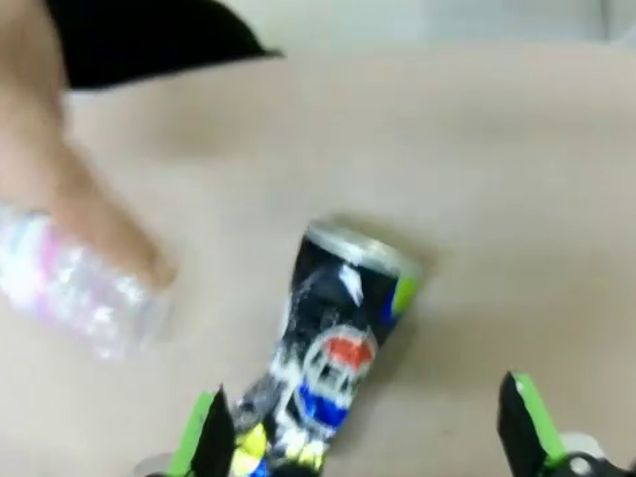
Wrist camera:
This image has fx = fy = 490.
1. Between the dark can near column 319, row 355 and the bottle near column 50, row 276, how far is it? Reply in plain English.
The distance is about 13.0 centimetres.
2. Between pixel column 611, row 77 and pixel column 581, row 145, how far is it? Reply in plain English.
The distance is about 3.8 centimetres.
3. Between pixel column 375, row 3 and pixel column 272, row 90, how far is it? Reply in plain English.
The distance is about 98.6 centimetres.
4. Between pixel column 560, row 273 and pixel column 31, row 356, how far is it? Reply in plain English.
The distance is about 31.0 centimetres.
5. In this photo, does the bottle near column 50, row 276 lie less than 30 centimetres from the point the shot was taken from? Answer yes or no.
Yes
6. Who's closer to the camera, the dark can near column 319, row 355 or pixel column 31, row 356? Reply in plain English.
The dark can near column 319, row 355 is closer.
